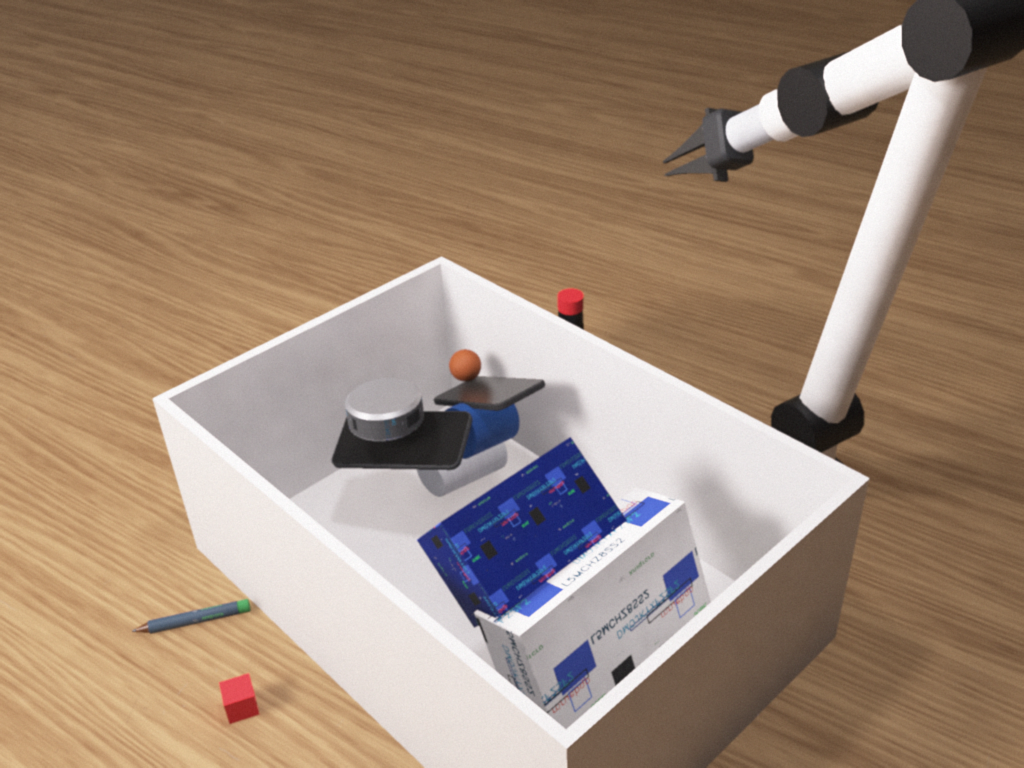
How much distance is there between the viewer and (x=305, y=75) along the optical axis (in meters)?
2.482

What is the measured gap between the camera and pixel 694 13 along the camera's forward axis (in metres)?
2.728

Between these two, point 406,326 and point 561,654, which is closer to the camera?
point 561,654

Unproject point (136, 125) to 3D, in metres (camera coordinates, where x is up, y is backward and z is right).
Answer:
(0.549, -2.282, -0.798)

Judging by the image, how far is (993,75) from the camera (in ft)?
7.616

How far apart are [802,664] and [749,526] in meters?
0.146

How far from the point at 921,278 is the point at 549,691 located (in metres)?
1.045

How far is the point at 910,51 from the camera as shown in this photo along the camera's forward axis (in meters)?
0.898

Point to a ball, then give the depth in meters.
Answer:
[465,365], 1.291 meters

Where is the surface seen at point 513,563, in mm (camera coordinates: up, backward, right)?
(-158, -948, 1)

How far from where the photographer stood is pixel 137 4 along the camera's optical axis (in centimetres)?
297.2

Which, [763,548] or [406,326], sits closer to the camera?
[763,548]

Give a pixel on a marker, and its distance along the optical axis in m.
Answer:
[195,617], 1.155 m

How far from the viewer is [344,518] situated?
1.283 metres

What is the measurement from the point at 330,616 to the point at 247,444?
0.956 ft

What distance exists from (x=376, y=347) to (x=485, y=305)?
143mm

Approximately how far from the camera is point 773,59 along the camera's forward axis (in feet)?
8.033

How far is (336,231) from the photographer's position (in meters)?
1.868

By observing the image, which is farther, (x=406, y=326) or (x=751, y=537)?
(x=406, y=326)
